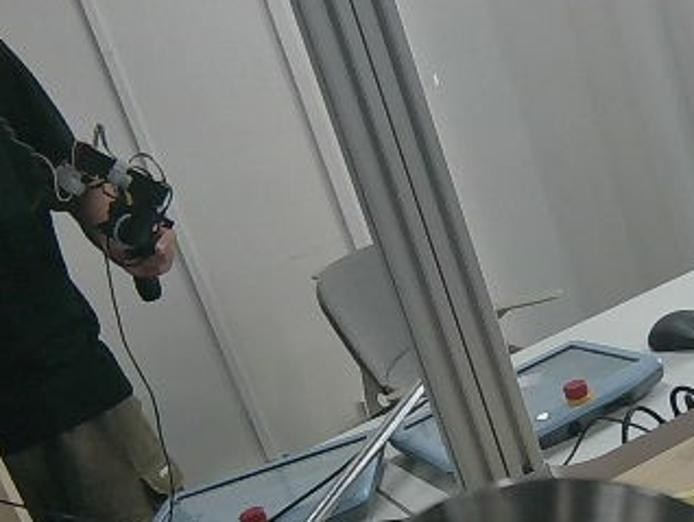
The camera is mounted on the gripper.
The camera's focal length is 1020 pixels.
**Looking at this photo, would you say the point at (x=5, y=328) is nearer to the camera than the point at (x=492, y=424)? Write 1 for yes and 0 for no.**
0

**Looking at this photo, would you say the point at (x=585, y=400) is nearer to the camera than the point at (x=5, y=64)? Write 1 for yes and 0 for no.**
1

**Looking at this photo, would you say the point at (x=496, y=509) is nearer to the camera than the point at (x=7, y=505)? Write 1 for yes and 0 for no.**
1

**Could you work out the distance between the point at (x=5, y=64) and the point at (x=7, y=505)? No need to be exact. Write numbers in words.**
eighty-two centimetres

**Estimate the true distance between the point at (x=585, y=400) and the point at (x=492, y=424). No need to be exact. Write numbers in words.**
forty-three centimetres

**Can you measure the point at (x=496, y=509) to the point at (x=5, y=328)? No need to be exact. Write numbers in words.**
one hundred forty-nine centimetres

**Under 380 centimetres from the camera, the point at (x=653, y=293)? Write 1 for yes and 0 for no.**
1

